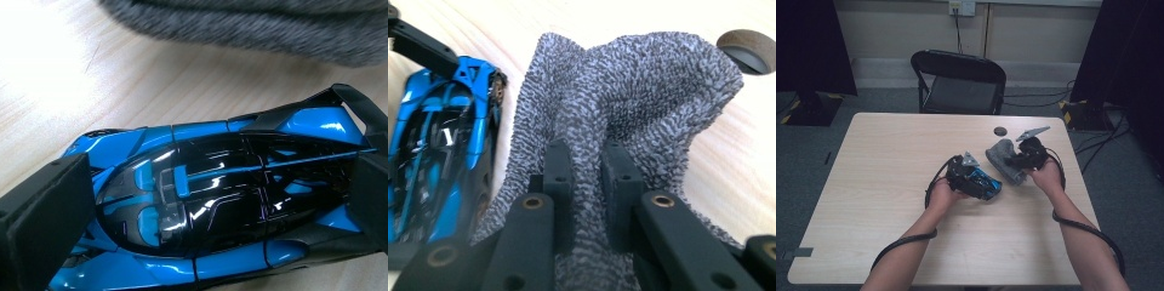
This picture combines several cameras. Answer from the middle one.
depth check: the cloth seen at (642,85) beyond pixel (703,199)?
A. Yes
B. No
Answer: B
Pixel (763,43) farther than the car seen at (435,151) by?
A. 8.7 centimeters
B. 4.4 centimeters
Answer: A
how far between the car seen at (435,151) and the cloth seen at (642,85)
A. 19.4 centimeters
B. 11.9 centimeters
Answer: B
Given pixel (430,98) and pixel (689,49), return the one farther from the camera.
A. pixel (689,49)
B. pixel (430,98)
Answer: B
